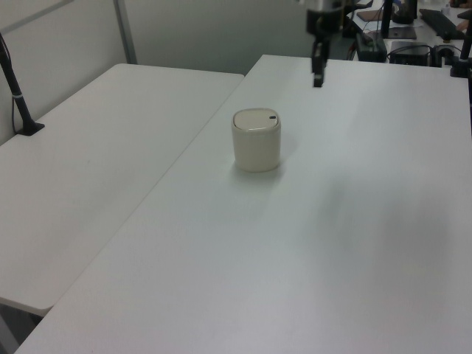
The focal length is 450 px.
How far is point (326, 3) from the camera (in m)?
0.936
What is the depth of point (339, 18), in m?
0.975
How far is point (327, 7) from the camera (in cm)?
94.1
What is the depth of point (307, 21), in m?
0.991
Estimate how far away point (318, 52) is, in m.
0.987
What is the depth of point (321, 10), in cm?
95.8
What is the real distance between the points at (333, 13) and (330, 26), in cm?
3.5
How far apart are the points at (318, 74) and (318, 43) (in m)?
0.075
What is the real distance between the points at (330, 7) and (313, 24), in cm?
5.5
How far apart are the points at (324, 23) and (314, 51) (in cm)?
7.3
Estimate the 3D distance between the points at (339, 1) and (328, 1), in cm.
2.5
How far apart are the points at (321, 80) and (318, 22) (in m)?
0.140
